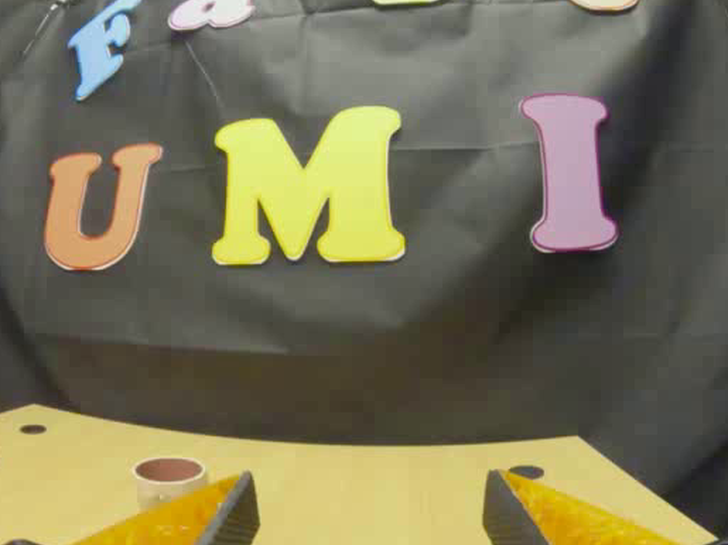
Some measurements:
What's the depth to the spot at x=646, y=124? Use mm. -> 650 millimeters, roughly.
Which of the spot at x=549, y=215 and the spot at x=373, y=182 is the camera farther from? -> Looks like the spot at x=373, y=182.
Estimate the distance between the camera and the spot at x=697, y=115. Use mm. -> Its depth is about 618 millimeters.
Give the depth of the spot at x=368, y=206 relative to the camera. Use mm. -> The spot at x=368, y=206 sits about 792 millimeters away.
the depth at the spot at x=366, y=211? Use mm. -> That's 792 millimeters.
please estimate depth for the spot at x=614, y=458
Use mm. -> It's roughly 656 millimeters from the lens.
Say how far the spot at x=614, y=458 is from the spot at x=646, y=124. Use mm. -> Close to 677 millimeters.
